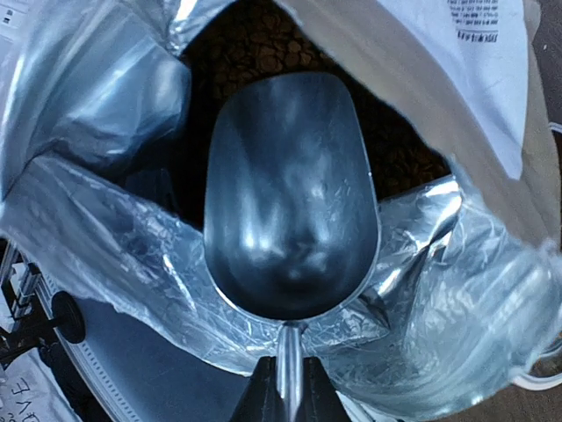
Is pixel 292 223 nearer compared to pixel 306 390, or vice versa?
pixel 306 390

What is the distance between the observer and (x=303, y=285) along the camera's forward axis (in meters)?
0.118

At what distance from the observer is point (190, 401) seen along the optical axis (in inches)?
15.36

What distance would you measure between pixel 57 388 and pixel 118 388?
14.07 inches

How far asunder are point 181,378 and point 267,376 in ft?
1.356

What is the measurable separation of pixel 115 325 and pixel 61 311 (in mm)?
166

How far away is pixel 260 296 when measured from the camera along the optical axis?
11.2 cm

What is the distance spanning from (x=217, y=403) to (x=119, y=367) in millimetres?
210

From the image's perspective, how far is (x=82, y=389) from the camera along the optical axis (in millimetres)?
538

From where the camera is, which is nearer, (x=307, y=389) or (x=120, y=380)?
(x=307, y=389)

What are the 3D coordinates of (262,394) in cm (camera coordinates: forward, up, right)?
(6.7, -4.8, -0.6)

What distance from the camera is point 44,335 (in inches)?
20.71

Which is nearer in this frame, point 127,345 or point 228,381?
point 228,381

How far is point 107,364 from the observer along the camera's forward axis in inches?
17.61

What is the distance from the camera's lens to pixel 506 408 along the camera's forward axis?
0.843 feet

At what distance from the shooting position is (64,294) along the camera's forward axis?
460mm

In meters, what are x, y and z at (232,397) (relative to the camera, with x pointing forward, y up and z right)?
(0.366, -0.272, -0.077)
